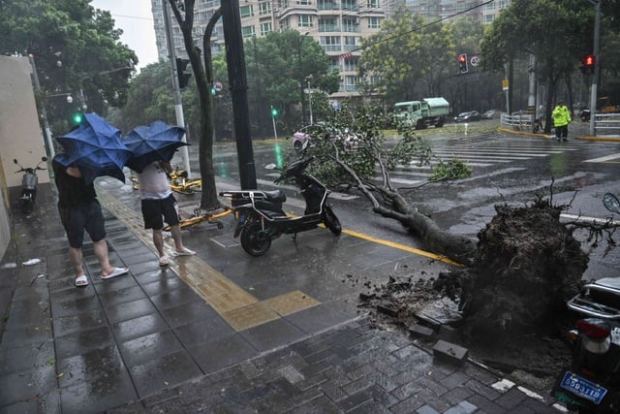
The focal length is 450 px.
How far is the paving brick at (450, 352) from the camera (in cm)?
347.5
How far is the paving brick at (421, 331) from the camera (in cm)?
389.4
